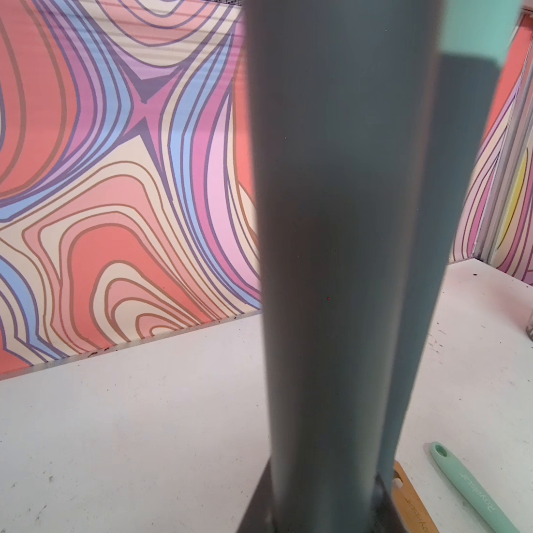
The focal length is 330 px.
Please report the up or down distance, in the wrist camera image, between the gripper's pointing line and the mint-green handle at (456, 472).
A) 8.0 inches down B) 8.0 inches up
Answer: A
Would the mint-green handle at (456, 472) remain out ahead of the end effector after it moves 8 inches forward?
A) No B) Yes
Answer: A
Figure out whether the mint-green handle at (456, 472) lies left or right of the hand.
A) right B) left
Answer: A
